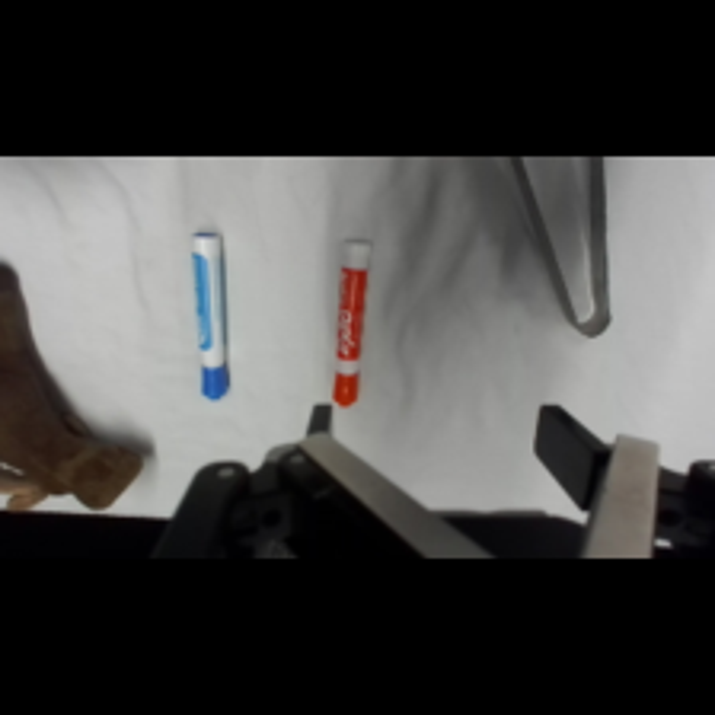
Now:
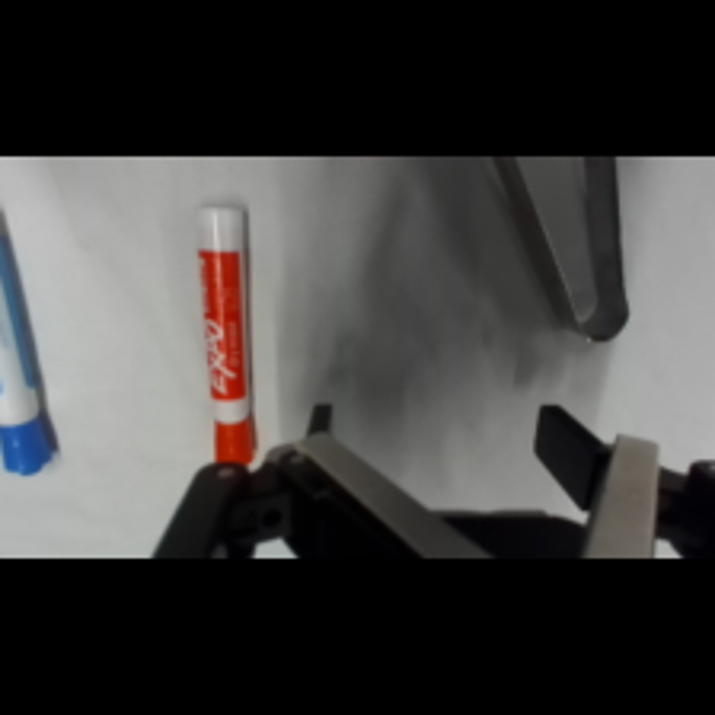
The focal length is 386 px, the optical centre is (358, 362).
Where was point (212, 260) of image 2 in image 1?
[352, 275]
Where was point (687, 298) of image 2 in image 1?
[652, 311]
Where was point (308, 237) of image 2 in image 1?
[407, 261]
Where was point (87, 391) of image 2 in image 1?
[255, 349]
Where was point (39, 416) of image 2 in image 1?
[224, 364]
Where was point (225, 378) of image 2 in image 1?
[348, 346]
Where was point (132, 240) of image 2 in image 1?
[298, 258]
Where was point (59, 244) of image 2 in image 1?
[254, 257]
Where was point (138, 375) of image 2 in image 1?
[288, 341]
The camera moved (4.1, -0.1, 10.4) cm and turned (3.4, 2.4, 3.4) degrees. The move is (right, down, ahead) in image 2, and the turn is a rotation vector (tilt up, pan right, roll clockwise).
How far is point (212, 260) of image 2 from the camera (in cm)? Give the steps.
In image 1: (352, 275)
Lens distortion: small
With the camera's turn undone = (352, 275) rotated by (-3.4, -2.4, -3.4) degrees = (332, 300)
Disparity in x = 332 - 212 = 120 px
Pixels from centre = 332 - 358 = -26 px
Depth = (focal length * move right - pixels from centre * move ahead) / disparity = (386 * 4.1 - (-26) * 10.4) / 120 = (1582.6 - (-270.4)) / 120 = 1853 / 120 = 15.4 cm
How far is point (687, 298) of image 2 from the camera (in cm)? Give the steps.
In image 1: (652, 311)
Lens distortion: small
With the camera's turn undone = (652, 311) rotated by (-3.4, -2.4, -3.4) degrees = (623, 319)
Disparity in x = 623 - 687 = -64 px
Pixels from centre = 623 - 358 = 265 px
Depth = (focal length * move right - pixels from centre * move ahead) / disparity = (386 * 4.1 - 265 * 10.4) / (-64) = (1582.6 - 2756) / (-64) = -1173.4 / (-64) = 18.3 cm
